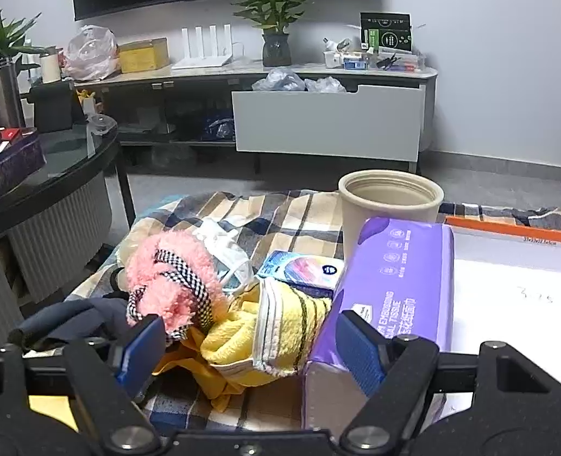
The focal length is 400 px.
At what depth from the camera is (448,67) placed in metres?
1.461

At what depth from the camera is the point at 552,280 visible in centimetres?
35.3

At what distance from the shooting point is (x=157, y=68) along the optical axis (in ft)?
5.132

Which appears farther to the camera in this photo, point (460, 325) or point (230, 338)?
point (460, 325)

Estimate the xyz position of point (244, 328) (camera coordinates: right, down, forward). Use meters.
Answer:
(-0.020, 0.057, 0.224)

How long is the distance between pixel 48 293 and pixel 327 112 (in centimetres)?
94.0

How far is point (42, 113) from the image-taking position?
742 millimetres

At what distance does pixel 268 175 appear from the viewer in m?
1.620

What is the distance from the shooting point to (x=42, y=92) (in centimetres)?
73.1

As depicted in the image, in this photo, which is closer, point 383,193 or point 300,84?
point 383,193

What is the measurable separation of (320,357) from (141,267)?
116 mm

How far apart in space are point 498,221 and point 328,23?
1313 millimetres

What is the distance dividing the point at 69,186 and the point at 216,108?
98.5 centimetres

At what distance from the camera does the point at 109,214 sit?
2.649ft

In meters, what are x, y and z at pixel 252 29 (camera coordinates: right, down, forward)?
(-0.104, -0.823, 1.530)

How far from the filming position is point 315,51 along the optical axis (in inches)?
61.40

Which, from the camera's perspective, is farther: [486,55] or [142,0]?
[142,0]

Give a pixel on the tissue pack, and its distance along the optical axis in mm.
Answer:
(399, 271), 233 mm
